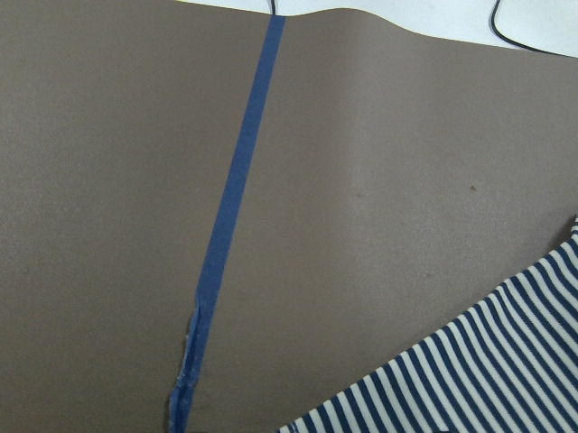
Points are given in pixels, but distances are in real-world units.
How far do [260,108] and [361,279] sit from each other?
0.371 ft

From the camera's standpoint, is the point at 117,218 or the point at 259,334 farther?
the point at 117,218

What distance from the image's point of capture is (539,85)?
10.24 inches

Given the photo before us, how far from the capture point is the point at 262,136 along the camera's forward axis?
0.23 m

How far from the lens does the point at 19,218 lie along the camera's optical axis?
19.8cm

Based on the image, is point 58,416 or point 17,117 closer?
point 58,416

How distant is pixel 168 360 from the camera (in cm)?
17.1

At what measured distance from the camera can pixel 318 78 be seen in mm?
253

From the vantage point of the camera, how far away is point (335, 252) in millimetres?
198

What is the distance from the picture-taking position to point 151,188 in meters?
0.21

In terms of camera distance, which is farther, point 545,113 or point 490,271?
point 545,113

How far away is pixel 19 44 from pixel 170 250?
0.17 meters

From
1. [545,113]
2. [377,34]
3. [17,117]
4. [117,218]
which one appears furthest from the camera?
[377,34]

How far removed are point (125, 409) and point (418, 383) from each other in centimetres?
11.6

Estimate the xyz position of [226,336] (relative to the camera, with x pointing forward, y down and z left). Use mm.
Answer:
(176, 50, 26)

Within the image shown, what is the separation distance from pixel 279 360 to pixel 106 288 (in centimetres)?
8.2

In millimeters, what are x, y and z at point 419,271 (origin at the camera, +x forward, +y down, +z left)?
(195, 25, -60)

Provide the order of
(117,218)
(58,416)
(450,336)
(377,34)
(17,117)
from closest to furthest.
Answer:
(58,416) < (450,336) < (117,218) < (17,117) < (377,34)

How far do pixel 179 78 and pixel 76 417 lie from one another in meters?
0.18

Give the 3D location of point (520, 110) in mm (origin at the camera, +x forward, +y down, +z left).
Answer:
(249, -65, -137)

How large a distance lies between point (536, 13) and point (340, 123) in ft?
1.25

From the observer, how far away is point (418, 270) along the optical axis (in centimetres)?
19.6

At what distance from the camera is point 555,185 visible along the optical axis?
8.81 inches
